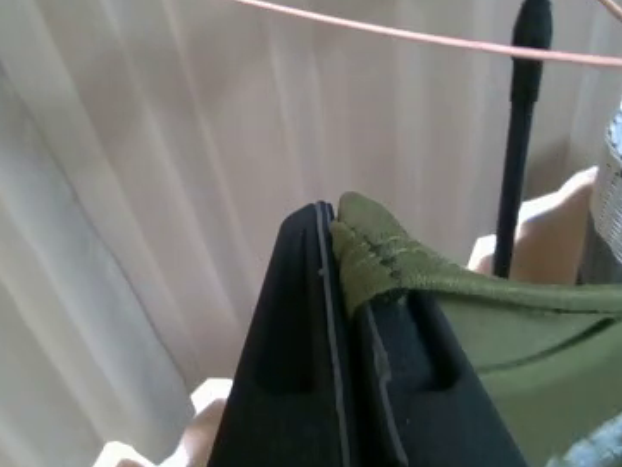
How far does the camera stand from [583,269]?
1.07 meters

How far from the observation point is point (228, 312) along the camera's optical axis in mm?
1037

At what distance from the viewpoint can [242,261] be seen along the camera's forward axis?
1.01 metres

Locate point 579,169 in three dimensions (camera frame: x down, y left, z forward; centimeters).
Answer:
(-16.2, -67.7, 146.7)

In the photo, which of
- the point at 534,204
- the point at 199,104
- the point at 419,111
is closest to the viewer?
the point at 199,104

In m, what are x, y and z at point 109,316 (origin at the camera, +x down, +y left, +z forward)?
(0.127, 0.315, 0.863)

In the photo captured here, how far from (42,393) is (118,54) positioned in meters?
0.58

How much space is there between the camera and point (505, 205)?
66.5cm

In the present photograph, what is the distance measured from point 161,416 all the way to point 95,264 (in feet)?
1.21

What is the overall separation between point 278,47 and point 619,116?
0.63 meters

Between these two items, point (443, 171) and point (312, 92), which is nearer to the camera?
point (312, 92)

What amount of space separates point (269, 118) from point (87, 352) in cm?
46.2

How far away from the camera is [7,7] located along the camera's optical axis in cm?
61.8

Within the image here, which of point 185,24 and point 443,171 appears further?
point 443,171

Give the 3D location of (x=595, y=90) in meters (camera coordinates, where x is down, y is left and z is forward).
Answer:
(-0.323, -0.636, 1.305)

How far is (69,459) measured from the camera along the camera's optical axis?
1026 mm

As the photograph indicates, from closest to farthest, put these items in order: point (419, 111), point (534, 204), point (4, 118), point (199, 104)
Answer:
point (4, 118), point (199, 104), point (419, 111), point (534, 204)

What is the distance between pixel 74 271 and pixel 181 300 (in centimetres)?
23.8

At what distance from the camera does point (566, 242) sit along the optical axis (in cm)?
141.5

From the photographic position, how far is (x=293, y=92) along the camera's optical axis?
87.4cm

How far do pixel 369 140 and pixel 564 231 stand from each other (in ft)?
2.29

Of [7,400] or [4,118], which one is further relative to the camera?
[7,400]

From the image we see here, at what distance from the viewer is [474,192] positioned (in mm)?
1266
